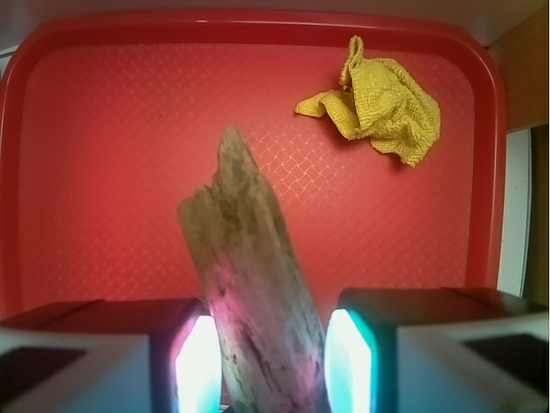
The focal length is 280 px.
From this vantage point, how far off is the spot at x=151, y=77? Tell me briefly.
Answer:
Maybe 219 millimeters.
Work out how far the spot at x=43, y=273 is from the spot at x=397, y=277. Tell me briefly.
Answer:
roughly 290 millimeters
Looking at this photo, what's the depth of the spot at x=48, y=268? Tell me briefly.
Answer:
Close to 225 millimeters.
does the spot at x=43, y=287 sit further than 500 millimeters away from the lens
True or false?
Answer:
False.
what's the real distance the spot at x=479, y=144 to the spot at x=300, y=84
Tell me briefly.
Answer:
Roughly 148 millimeters.
